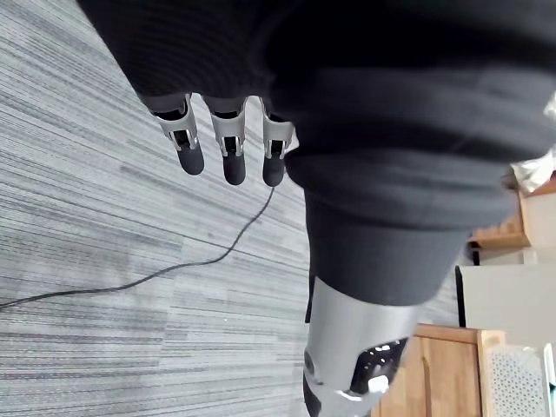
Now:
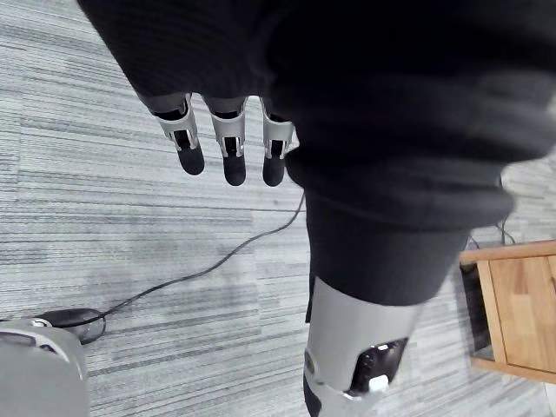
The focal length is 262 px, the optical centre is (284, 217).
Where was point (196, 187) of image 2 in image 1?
[131, 199]
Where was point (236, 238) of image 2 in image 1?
[160, 260]
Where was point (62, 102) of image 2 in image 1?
[13, 77]
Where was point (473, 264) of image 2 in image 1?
hidden
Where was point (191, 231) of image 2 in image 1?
[112, 240]
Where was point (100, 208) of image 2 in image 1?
[14, 193]
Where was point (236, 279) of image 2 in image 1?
[148, 302]
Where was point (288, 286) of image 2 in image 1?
[201, 320]
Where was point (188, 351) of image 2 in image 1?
[67, 372]
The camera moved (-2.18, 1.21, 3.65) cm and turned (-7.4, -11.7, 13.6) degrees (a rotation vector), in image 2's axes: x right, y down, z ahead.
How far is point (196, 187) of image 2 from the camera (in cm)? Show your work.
Match in image 1: (131, 199)
Lens distortion: small
With the camera's turn undone = (131, 199) rotated by (7.4, 11.7, -13.6) degrees = (191, 196)
Parallax in y = 196 - 187 = 9 px, too small to triangulate
Depth: about 63.4 cm
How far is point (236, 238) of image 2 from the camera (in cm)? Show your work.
Match in image 1: (160, 260)
Lens distortion: small
With the camera's turn undone = (160, 260) rotated by (7.4, 11.7, -13.6) degrees = (230, 244)
Parallax in x = 230 - 236 = -6 px, too small to triangulate
Depth: about 66.0 cm
